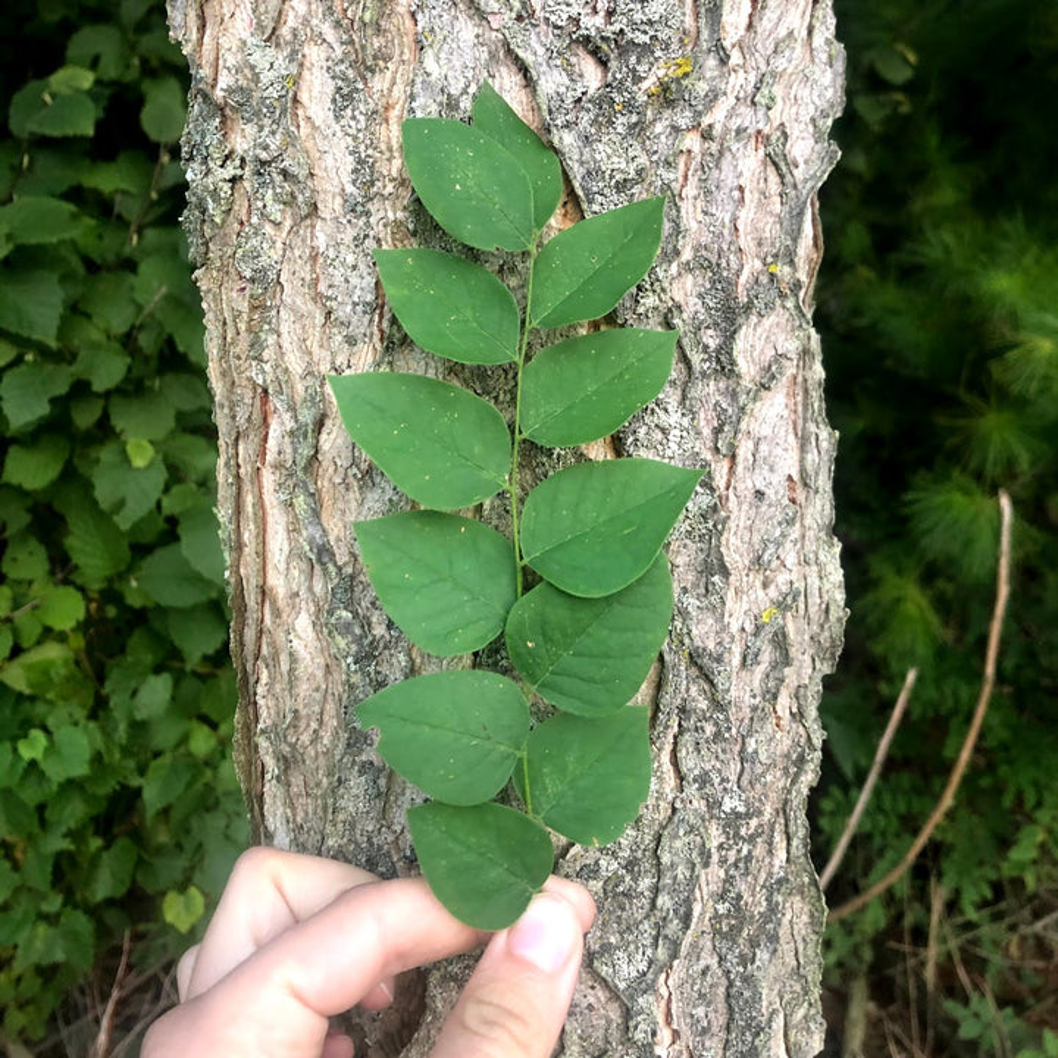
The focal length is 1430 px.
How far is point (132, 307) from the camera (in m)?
0.652
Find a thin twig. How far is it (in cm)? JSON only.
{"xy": [973, 722], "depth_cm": 64.1}
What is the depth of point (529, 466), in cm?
36.3
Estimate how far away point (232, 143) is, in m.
0.362
